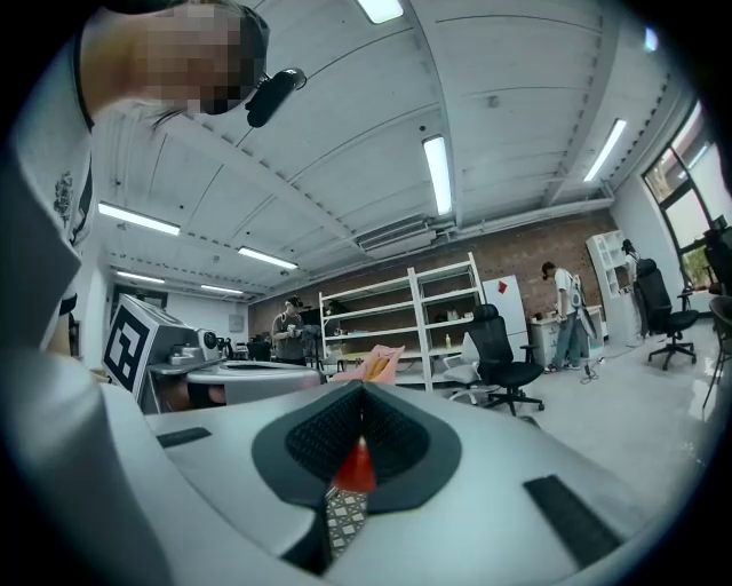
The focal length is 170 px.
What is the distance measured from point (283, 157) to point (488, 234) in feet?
10.421

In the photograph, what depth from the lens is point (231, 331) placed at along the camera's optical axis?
161.14 inches

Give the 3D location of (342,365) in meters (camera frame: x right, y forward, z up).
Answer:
(-0.394, 2.509, -1.143)

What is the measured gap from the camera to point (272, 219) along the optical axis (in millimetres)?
2098

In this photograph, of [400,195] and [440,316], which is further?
[440,316]

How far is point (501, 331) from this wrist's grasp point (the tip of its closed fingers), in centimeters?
204.0

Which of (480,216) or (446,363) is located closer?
(446,363)

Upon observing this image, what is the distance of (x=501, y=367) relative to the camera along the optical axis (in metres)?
1.315

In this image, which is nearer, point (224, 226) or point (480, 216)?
point (224, 226)

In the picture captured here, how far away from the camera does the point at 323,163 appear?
1475mm

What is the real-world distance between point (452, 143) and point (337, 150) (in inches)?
41.60

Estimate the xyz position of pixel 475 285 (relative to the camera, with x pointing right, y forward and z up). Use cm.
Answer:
(162.0, 236.6, 8.7)

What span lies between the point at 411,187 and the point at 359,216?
0.852 metres

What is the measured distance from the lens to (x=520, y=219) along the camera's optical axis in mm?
2092

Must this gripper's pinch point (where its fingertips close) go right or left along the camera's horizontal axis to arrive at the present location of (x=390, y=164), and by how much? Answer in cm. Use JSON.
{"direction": "right", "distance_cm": 24.6}

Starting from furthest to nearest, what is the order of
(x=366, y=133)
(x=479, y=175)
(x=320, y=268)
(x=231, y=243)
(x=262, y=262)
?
(x=320, y=268) → (x=262, y=262) → (x=231, y=243) → (x=479, y=175) → (x=366, y=133)

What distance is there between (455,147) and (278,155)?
165.6 centimetres

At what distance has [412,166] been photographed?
5.379 ft

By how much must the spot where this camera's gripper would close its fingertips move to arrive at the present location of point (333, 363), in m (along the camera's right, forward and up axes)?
(-0.563, 2.560, -1.127)

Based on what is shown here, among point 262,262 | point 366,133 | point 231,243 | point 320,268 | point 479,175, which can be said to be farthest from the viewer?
point 320,268

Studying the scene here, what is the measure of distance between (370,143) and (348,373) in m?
2.368

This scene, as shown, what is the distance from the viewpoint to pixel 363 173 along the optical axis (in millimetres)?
1683

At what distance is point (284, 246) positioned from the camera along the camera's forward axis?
2821mm

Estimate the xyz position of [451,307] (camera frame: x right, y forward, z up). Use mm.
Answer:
(1361, 2662, -263)

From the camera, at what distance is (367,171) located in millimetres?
1662

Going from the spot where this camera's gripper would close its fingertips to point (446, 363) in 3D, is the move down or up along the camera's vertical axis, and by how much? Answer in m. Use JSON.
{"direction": "down", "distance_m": 0.844}

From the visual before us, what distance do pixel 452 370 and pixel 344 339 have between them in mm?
2101
